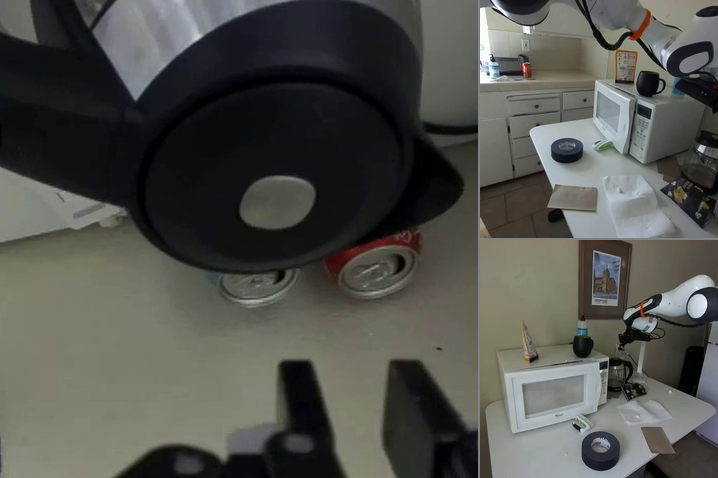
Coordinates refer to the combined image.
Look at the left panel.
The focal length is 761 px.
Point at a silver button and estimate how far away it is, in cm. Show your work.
Pixel: (278, 203)
Edges: (240, 203), (313, 203)
Apparent span = 313 - 240 = 73 px
Actual span ~ 2.6 cm
Distance = focal length * actual span / apparent span = 761 * 2.6 / 73 = 27.1 cm
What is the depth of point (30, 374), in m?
0.52
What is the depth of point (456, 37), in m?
0.48
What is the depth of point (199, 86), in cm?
23.1
